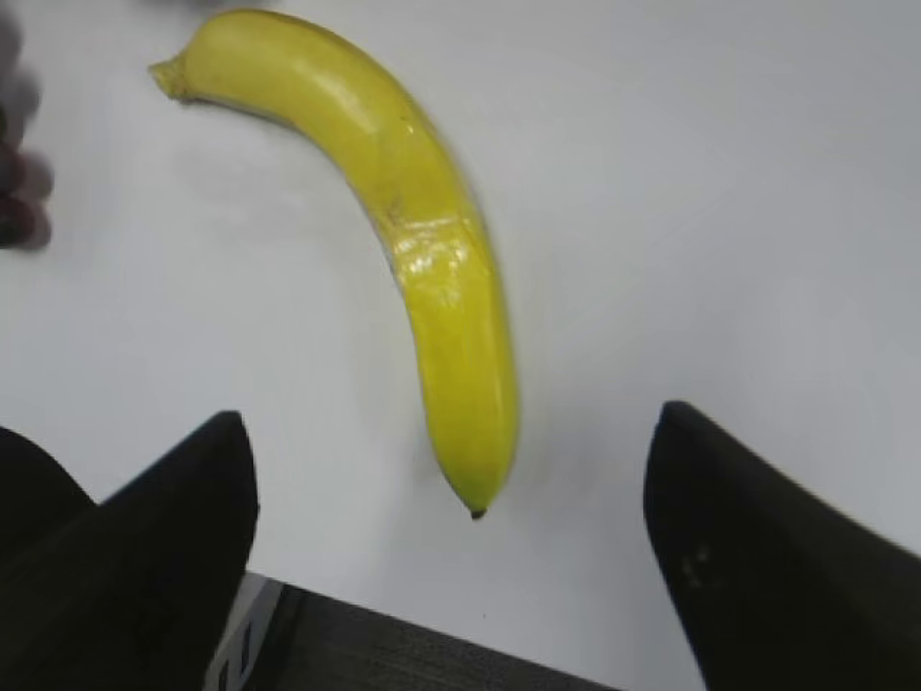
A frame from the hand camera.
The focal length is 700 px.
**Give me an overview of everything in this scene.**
A single curved yellow banana lies on a plain whitish surface, with its stem toward the upper left and its dark tip pointing down. Two dark gripper fingers reach in from the lower corners, and a blurry dark object sits at the upper left edge. A dark area shows beyond the edge of the surface at the bottom.

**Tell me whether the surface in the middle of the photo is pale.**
Yes, the surface is a pale whitish colour.

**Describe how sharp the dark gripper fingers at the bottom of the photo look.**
The dark gripper fingers look blurry and out of focus.

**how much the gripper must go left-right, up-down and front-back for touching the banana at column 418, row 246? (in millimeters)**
left: 10, up: 0 and forward: 118

